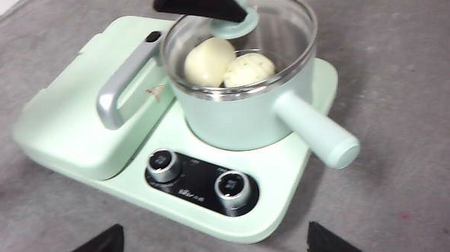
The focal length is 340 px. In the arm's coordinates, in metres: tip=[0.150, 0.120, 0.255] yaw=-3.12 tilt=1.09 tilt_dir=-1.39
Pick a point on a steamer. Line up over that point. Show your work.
Steamer: pixel (238, 116)
Going straight down, the gripper lands: below the picture
Gap right in the picture ≈ -0.010 m
Gap up in the picture ≈ 0.177 m
Picture right, in the arm's axes = (cos(yaw), sin(yaw)) = (cos(-3.12), sin(-3.12)) = (-1.000, -0.022)
Picture up, in the arm's axes = (-sin(yaw), cos(yaw)) = (0.022, -1.000)
Move = gap right × picture right + gap up × picture up = -0.010 × (-1.000, -0.022) + 0.177 × (0.022, -1.000) = (0.014, -0.177) m
Goal = tip + move = (0.150, 0.120) + (0.014, -0.177) = (0.164, -0.057) m
Distance to move = √(0.014² + (-0.177)²) = 0.178 m
Lined up already (within 0.02 m)? 0.178 ≥ 0.02, so no
